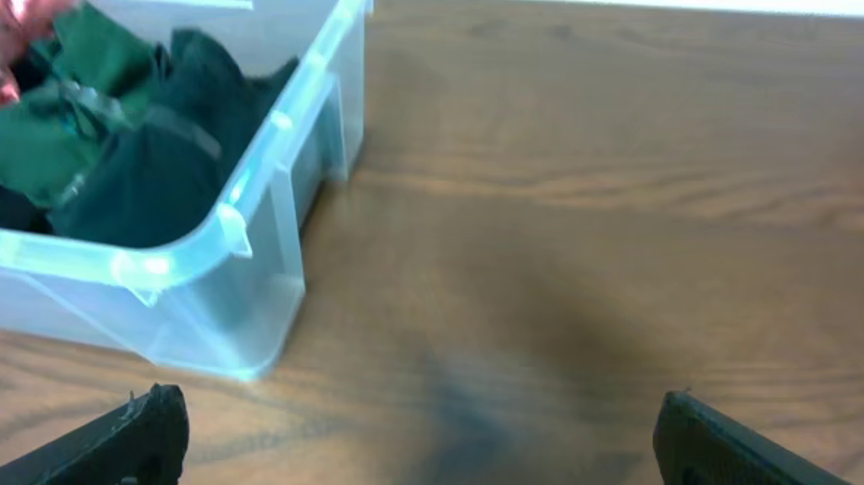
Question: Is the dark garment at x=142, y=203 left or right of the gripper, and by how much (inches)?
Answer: Left 5.9 inches.

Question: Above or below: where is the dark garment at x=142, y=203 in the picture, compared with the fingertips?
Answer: Above.

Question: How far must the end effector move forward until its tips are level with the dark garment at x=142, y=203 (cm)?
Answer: 16.4 centimeters.

